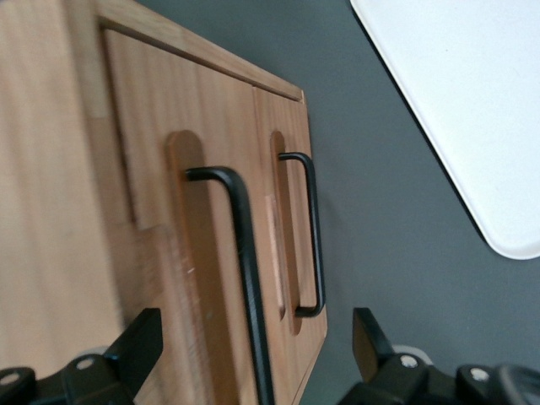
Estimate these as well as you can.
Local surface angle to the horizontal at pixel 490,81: 0 deg
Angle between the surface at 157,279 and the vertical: 2 deg
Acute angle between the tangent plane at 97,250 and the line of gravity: 85 deg
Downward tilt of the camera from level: 65 deg
